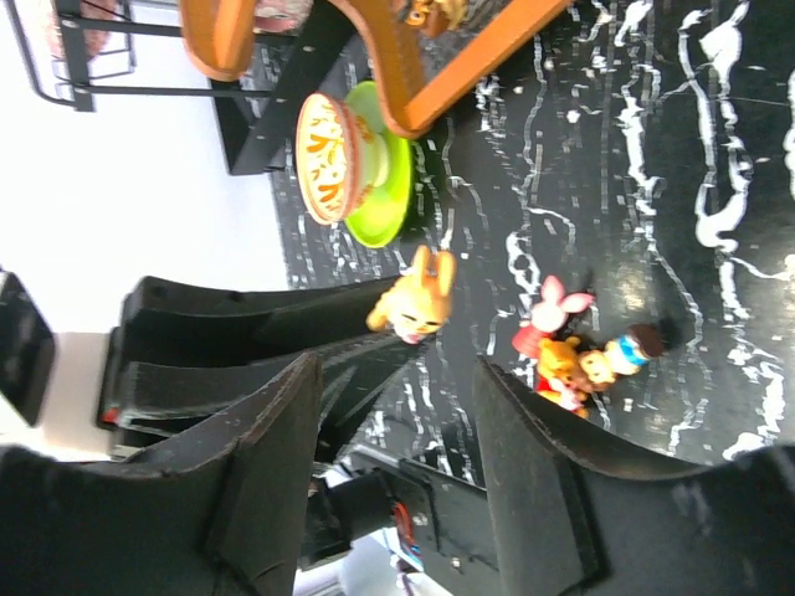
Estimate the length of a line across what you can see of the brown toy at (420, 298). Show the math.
Actual size ≈ 3.7 cm
Endpoints: (395, 331), (454, 256)
Apparent size = √((454 - 395)² + (331 - 256)²) = 95 px
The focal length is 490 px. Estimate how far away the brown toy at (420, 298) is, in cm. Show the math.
Depth = focal length × actual size / apparent size = 490 × 3.7 / 95 = 19.1 cm
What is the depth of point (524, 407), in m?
0.099
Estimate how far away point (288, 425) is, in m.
0.108
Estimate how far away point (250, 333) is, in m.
0.214
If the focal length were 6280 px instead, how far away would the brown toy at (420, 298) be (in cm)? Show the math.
Depth = focal length × actual size / apparent size = 6280 × 3.7 / 95 = 244.6 cm
